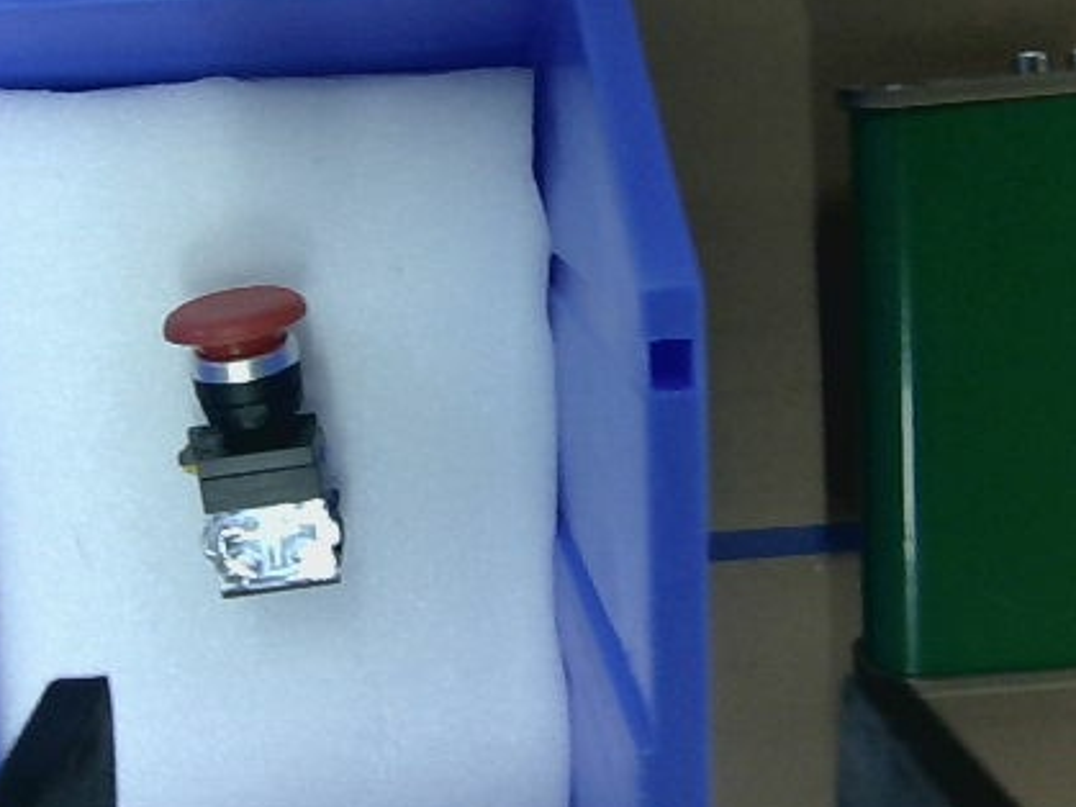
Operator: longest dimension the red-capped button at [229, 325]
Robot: I make the red-capped button at [229, 325] about 0.037m.
